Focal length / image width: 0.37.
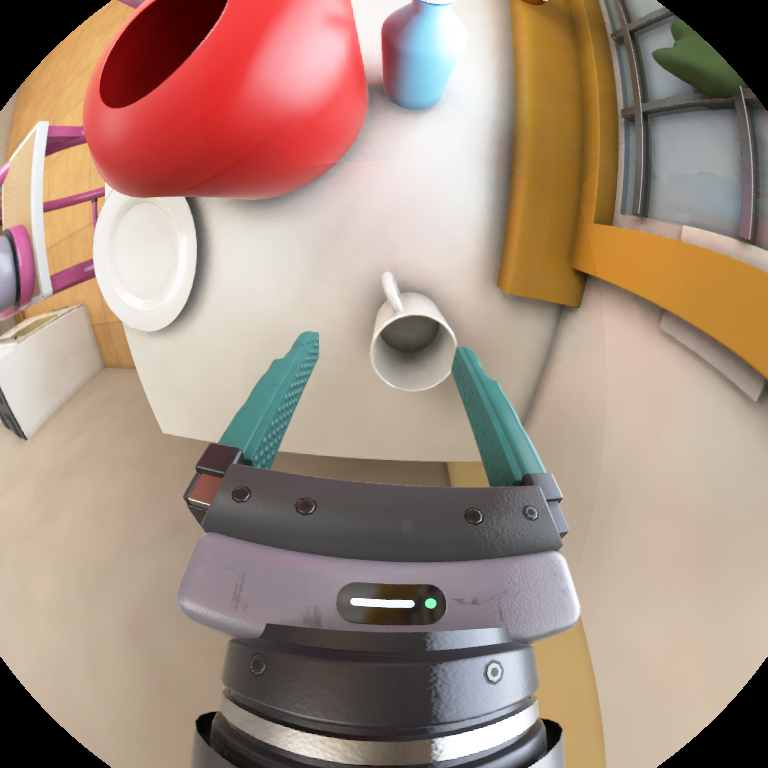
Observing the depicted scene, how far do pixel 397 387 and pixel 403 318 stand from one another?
102mm

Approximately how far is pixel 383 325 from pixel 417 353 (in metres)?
0.117

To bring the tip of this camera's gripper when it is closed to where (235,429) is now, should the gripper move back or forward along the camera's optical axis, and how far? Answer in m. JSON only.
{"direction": "back", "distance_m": 0.082}

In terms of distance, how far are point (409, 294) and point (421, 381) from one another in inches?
4.16

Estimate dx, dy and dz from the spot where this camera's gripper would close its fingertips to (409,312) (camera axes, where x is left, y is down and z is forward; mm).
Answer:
(-22, -48, 95)

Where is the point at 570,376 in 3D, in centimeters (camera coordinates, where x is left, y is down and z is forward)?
(-25.2, -1.0, 32.6)

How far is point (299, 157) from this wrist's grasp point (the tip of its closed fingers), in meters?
0.185

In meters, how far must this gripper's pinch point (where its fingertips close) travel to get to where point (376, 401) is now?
0.270

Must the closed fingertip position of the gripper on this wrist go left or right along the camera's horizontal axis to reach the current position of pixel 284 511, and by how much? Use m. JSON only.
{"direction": "left", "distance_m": 0.023}

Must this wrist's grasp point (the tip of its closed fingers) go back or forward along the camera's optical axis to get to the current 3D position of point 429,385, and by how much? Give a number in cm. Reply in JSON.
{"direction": "forward", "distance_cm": 13.9}

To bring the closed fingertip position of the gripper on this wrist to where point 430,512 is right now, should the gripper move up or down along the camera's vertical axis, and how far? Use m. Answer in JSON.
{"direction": "down", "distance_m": 0.048}

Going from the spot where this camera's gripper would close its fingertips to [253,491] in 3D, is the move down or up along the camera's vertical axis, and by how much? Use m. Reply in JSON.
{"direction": "down", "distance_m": 0.044}

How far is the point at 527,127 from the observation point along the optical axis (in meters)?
0.191

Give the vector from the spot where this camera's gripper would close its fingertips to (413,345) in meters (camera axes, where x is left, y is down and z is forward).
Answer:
(-0.038, -0.032, 0.209)

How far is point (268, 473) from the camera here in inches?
2.39

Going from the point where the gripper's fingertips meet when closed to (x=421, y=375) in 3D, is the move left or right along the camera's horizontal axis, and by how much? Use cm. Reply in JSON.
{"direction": "right", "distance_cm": 4.2}

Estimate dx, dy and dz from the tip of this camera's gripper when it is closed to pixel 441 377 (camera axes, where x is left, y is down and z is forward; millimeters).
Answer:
(-60, 13, 135)

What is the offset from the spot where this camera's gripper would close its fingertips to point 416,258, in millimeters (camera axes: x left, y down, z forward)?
(-38, -133, 153)

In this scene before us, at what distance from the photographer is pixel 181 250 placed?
0.289m

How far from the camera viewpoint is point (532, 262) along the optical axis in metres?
0.277
